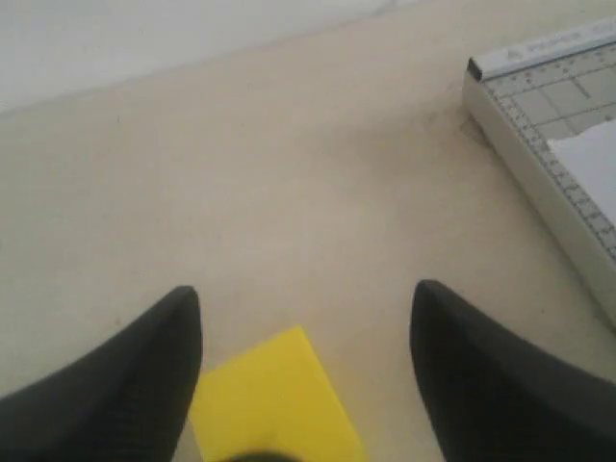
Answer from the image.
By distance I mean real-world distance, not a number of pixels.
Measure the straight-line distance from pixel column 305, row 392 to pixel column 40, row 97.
Best guess: 16.3 inches.

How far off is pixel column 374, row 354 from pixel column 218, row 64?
That's roughly 12.3 inches.

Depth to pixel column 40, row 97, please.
Estimated at 18.2 inches.

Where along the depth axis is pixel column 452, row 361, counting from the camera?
I'd say 3.9 inches.

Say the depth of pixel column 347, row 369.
Somewhere near 10.3 inches.

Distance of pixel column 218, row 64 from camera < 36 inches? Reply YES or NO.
YES

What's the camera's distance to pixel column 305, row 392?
It's roughly 7.9 inches from the lens.

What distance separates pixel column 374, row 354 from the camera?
The depth is 10.4 inches.

